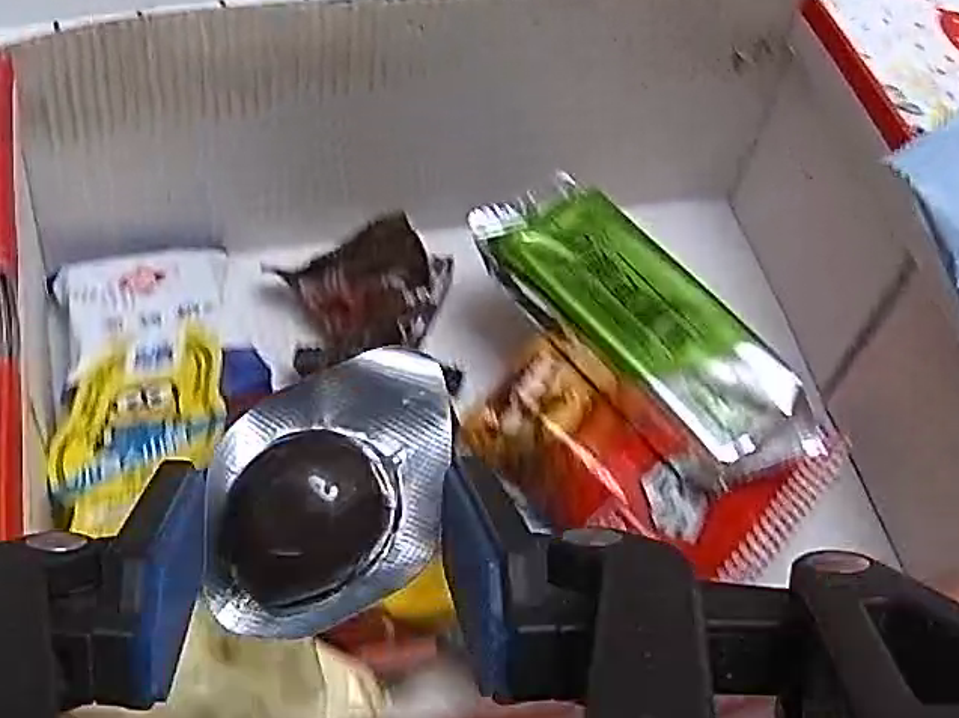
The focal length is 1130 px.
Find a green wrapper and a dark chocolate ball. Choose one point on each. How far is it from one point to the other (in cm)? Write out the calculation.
Green wrapper: pixel (622, 306), depth ≈ 34.8 cm
Dark chocolate ball: pixel (304, 509), depth ≈ 14.3 cm
Gap in the image plane ≈ 9.8 cm
Depth gap = 34.8 - 14.3 = 20.5 cm
Total distance = √(gap in the image plane² + depth gap²) = √(9.8² + 20.5²) = 22.7 cm
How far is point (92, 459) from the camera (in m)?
0.304
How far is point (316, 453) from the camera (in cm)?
14.7
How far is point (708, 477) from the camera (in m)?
0.319
